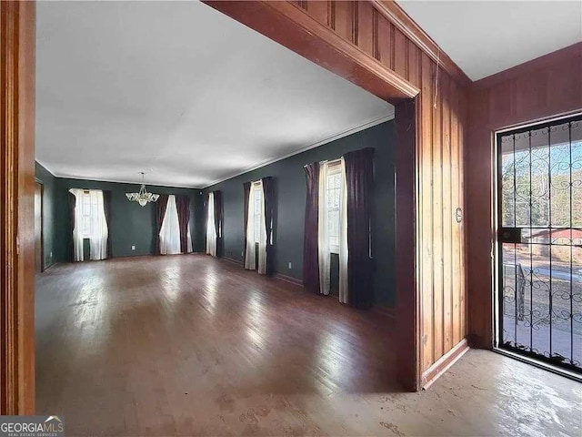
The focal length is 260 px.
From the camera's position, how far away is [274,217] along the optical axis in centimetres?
561

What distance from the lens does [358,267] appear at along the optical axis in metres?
3.56

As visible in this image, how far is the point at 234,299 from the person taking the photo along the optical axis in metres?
3.98

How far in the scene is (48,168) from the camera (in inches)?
253

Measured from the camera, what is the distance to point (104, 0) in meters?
1.52

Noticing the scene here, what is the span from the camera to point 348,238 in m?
3.69

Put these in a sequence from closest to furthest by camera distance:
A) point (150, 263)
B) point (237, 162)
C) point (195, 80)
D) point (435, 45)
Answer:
point (435, 45)
point (195, 80)
point (237, 162)
point (150, 263)

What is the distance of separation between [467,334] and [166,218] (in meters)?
9.27

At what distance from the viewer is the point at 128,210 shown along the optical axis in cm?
880

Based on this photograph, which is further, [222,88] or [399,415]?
[222,88]

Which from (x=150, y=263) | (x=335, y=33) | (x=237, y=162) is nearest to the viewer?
(x=335, y=33)

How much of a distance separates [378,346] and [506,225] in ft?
5.27

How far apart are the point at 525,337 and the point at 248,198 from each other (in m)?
5.46

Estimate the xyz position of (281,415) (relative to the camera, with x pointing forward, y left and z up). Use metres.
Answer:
(1.59, 0.06, -1.21)

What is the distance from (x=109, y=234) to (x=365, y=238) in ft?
27.7

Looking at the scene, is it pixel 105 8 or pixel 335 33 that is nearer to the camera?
pixel 335 33

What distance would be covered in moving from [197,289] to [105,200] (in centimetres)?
588

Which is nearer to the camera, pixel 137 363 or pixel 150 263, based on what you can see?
pixel 137 363

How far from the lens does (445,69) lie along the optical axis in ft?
6.98

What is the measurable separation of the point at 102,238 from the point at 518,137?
10.0 metres

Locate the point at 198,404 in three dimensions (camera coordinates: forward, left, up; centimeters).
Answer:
(168, 60, -121)

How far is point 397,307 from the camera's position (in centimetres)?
192

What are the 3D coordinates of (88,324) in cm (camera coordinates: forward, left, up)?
(301, 236, -123)
